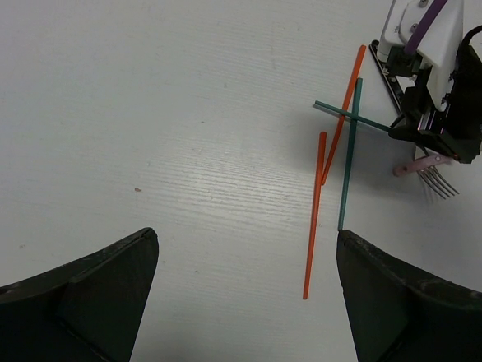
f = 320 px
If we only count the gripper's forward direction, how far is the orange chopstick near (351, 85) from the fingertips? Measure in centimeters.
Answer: That'd be 27.1 cm.
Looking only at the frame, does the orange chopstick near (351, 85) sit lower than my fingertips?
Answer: No.
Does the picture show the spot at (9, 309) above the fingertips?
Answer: No.
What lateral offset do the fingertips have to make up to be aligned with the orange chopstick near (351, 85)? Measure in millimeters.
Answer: 117 mm to the right, roughly.
